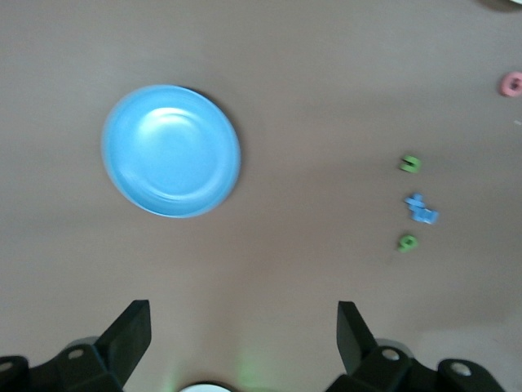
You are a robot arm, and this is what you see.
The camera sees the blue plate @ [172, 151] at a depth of 49 centimetres.
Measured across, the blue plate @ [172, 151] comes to 20 centimetres.
